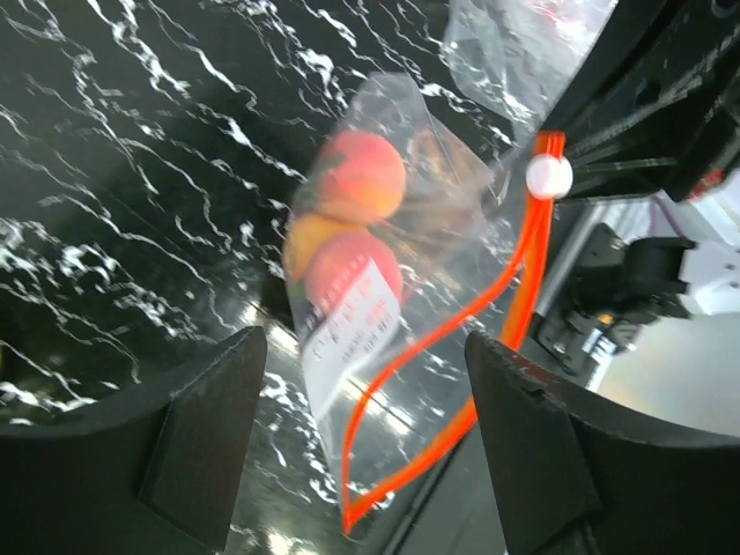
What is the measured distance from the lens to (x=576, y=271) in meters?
0.576

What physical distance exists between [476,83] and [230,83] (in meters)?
0.300

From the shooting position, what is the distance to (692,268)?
0.437 meters

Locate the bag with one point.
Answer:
(382, 348)

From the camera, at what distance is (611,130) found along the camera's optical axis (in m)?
0.170

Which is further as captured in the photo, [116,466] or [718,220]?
[718,220]

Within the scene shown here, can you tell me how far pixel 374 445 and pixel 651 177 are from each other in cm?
36.9

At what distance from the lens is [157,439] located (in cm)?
7.6

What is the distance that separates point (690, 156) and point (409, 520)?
0.434m

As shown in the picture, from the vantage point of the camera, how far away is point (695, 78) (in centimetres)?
15.0

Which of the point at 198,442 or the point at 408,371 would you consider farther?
the point at 408,371

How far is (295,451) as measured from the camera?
44.1 centimetres

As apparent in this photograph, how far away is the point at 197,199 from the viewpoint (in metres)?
0.433

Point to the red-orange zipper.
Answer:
[446, 328]

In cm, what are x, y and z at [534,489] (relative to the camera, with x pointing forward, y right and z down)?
(9.2, 3.3, 4.3)

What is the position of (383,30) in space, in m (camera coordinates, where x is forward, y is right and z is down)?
(0.526, 0.014, -0.295)

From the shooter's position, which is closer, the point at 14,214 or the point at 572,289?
the point at 14,214

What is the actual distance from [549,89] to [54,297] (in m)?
0.603

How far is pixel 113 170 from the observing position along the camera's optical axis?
41.0 centimetres
